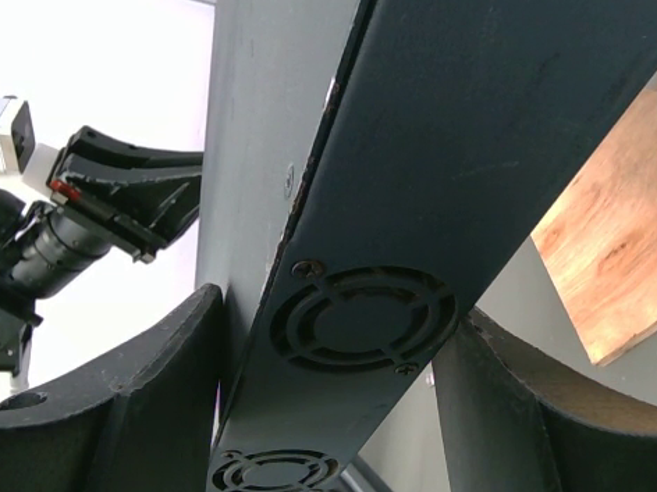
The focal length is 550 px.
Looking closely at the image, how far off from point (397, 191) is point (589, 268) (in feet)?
1.251

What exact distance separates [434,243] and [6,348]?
479 mm

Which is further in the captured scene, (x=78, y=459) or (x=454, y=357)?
(x=454, y=357)

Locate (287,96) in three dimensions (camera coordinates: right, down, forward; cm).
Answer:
(-0.7, -2.7, 9.9)

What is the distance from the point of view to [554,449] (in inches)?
2.43

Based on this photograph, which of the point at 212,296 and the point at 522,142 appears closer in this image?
the point at 522,142

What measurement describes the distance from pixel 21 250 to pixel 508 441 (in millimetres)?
457

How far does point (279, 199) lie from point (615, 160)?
1.253ft

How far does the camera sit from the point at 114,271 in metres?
0.933

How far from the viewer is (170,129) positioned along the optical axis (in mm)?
938

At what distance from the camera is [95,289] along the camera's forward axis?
92.4cm

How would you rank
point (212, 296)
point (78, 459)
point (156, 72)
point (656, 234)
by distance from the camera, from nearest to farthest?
1. point (78, 459)
2. point (212, 296)
3. point (656, 234)
4. point (156, 72)

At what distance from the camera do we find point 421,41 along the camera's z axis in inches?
2.58

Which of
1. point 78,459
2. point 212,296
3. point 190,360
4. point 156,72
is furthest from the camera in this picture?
point 156,72

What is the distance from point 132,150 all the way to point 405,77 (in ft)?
1.309

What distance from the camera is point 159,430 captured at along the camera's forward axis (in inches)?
3.40

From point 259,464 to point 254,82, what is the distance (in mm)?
109

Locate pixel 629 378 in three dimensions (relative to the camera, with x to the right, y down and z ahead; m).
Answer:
(0.214, 0.094, 0.382)

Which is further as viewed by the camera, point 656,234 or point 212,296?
point 656,234

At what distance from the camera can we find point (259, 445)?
0.150 meters

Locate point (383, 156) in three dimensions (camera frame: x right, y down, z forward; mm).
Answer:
(8, -13, 79)

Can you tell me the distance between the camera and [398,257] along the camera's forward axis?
0.096 m

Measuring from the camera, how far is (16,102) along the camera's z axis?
1.249 ft
